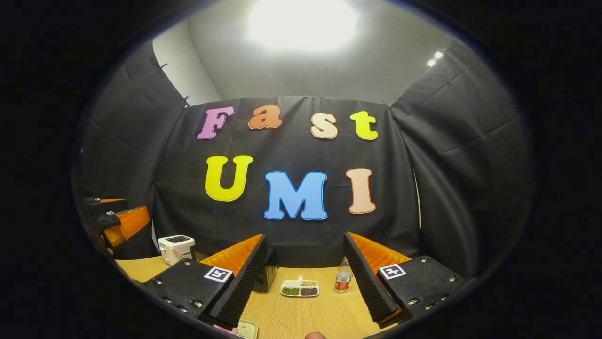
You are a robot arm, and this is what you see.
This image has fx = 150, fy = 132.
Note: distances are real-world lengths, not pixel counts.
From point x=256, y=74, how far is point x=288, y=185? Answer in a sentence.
Measured in 3D, the distance from point x=256, y=74 to point x=288, y=185 is 227.0 cm.
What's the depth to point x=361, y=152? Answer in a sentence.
The distance between the lens and point x=361, y=152 is 88.5 cm.
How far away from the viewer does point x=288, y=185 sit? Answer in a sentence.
Point x=288, y=185 is at a depth of 79.3 cm.
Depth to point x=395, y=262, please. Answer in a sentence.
The camera sees point x=395, y=262 at a depth of 7.5 cm.
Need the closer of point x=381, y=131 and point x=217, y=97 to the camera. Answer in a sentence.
Between point x=381, y=131 and point x=217, y=97, the one that comes first in depth is point x=381, y=131.
